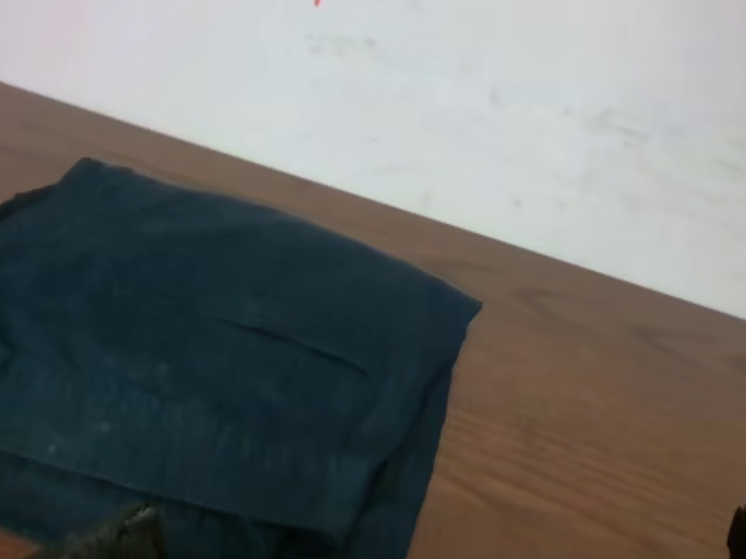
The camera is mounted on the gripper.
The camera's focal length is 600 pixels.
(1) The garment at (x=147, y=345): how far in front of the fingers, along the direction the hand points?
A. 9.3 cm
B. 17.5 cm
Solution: B. 17.5 cm
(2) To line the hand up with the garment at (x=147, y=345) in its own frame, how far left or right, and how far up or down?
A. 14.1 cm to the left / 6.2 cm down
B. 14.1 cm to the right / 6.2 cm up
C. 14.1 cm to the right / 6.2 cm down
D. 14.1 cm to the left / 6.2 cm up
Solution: A. 14.1 cm to the left / 6.2 cm down
